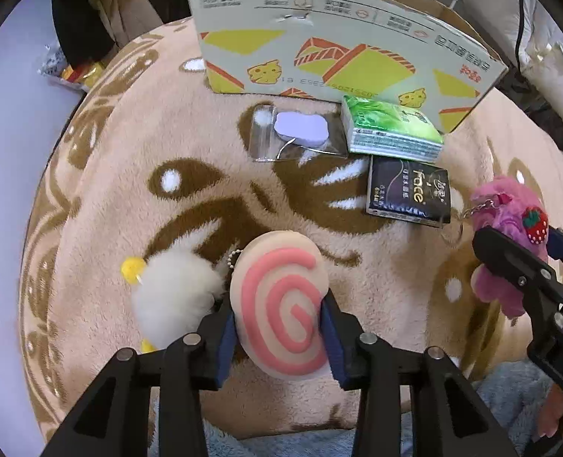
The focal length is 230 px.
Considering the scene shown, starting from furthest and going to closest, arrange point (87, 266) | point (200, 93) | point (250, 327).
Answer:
point (200, 93) → point (87, 266) → point (250, 327)

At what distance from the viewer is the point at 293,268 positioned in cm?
10.2

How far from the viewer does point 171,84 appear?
7.51 inches

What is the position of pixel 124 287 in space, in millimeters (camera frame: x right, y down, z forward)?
(-122, 45, 146)

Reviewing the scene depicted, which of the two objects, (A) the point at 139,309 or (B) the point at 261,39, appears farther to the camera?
(B) the point at 261,39

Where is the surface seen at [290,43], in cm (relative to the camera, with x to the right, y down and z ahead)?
(0.7, -13.2, 12.6)

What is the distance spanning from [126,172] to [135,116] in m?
0.070

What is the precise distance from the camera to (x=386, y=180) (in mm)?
148

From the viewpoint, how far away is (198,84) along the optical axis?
188 millimetres

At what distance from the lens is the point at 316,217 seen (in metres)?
0.166

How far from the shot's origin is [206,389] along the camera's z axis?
0.062 meters

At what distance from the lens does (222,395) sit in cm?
13.6

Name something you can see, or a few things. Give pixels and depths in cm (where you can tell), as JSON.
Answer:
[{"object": "beige patterned rug", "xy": [130, 186], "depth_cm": 16.2}, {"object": "green tissue pack", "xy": [390, 129], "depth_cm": 13.5}, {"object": "pink-and-cream swirl plush", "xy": [279, 302], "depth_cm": 9.9}, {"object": "clear bag", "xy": [301, 129]}, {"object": "black tissue pack", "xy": [410, 191], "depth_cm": 14.2}]

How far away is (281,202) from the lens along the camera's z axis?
0.166 metres

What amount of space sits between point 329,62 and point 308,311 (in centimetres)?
16.9

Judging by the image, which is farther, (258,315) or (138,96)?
(138,96)

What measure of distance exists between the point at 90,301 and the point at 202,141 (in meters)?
0.167

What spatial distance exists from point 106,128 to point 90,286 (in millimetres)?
168
